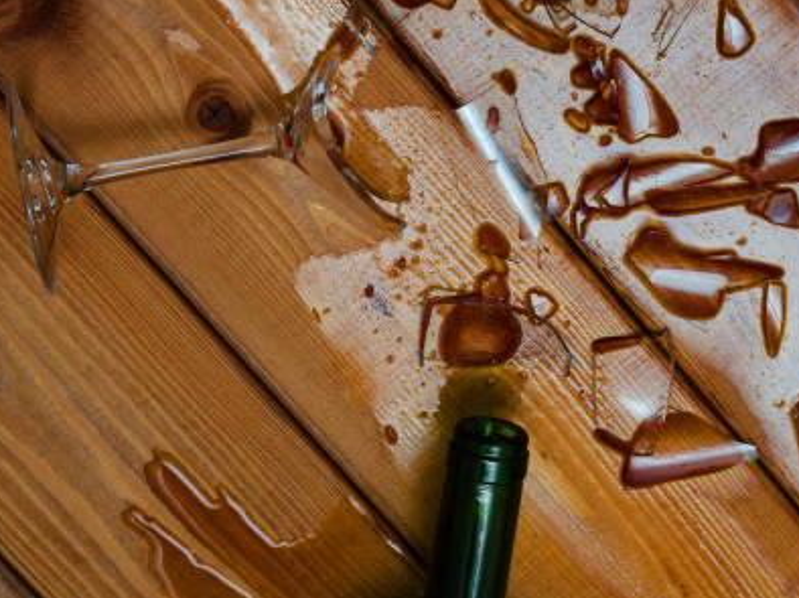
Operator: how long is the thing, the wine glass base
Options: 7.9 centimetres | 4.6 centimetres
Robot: 7.9 centimetres
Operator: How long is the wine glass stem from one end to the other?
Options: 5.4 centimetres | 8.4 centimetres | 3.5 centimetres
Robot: 8.4 centimetres
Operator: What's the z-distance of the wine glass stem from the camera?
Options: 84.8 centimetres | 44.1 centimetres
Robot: 44.1 centimetres
